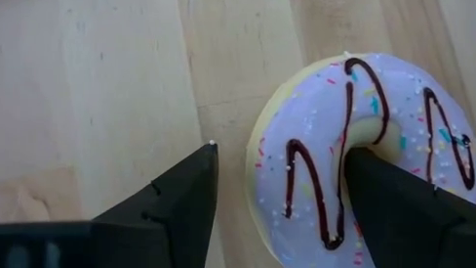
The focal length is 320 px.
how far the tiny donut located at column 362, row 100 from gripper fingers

The fingertips are 32 millimeters from the tiny donut located at column 362, row 100.

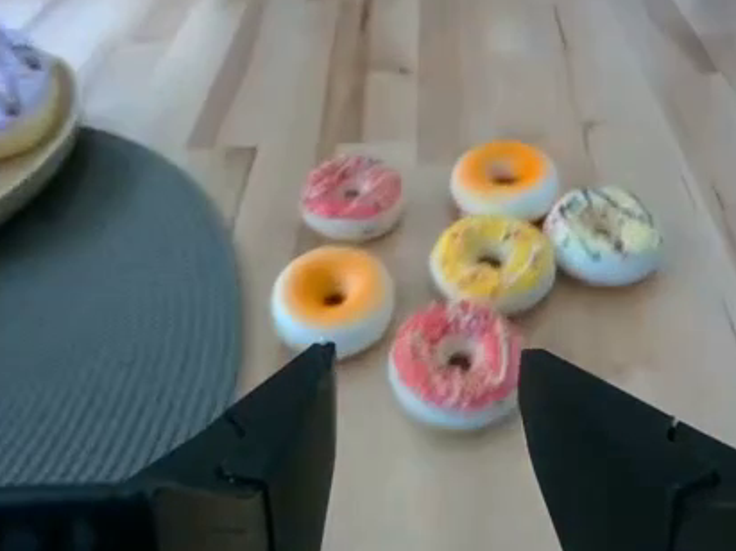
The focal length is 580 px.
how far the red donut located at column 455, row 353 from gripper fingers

The fingertips are 105 millimeters from the red donut located at column 455, row 353.

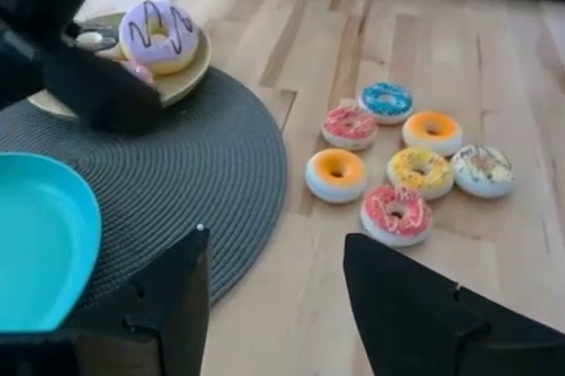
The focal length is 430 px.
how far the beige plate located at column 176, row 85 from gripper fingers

The fingertips are 351 millimeters from the beige plate located at column 176, row 85.

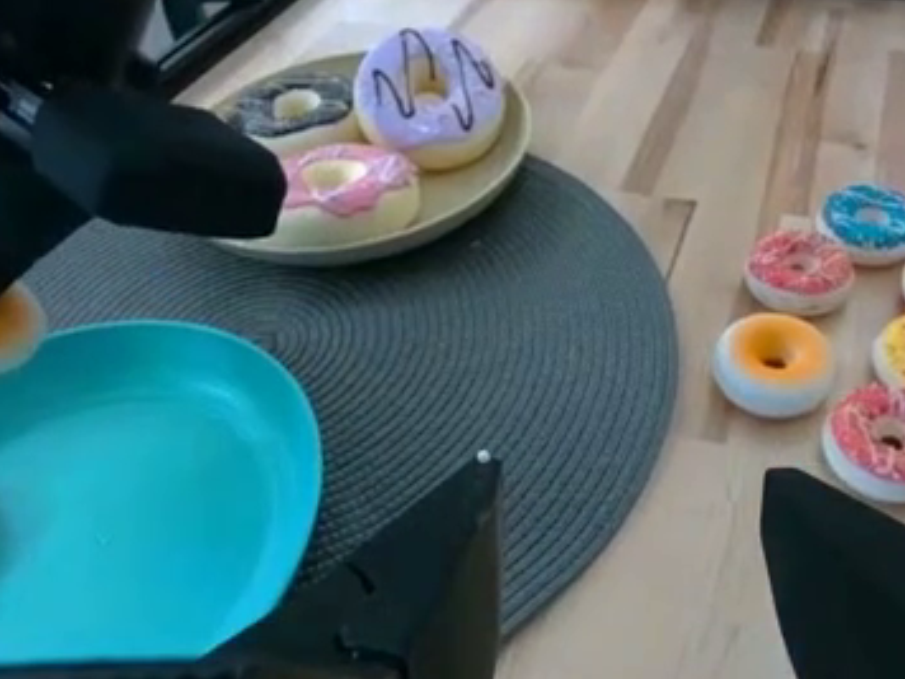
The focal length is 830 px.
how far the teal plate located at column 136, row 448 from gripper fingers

The fingertips are 289 millimeters from the teal plate located at column 136, row 448.

